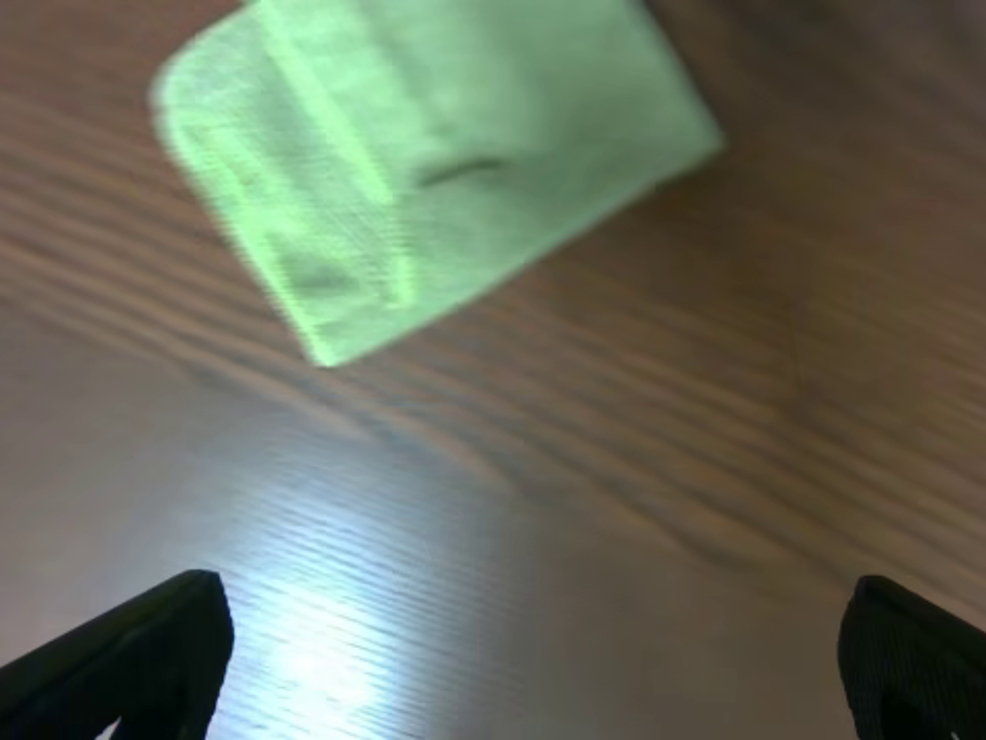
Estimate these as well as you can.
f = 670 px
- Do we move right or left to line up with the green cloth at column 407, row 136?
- left
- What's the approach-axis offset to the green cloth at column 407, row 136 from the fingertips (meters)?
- 0.170 m
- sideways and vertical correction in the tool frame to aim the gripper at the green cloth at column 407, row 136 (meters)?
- left by 0.041 m and up by 0.044 m
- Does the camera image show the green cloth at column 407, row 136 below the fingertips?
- no
